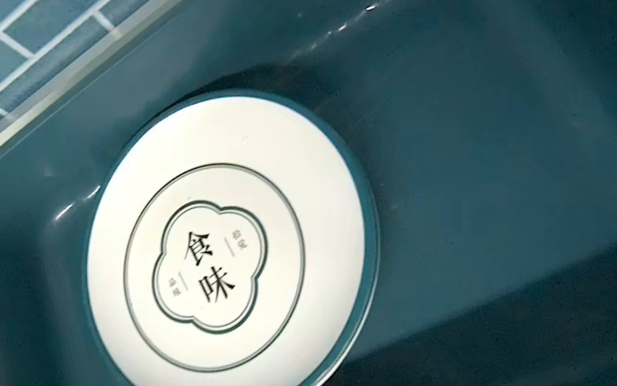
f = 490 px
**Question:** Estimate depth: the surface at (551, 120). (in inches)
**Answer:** roughly 11.2 inches

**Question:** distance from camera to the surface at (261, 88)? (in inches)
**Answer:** roughly 12.7 inches

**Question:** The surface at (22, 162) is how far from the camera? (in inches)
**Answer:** roughly 11.3 inches

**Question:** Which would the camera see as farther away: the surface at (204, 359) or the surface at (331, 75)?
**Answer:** the surface at (331, 75)

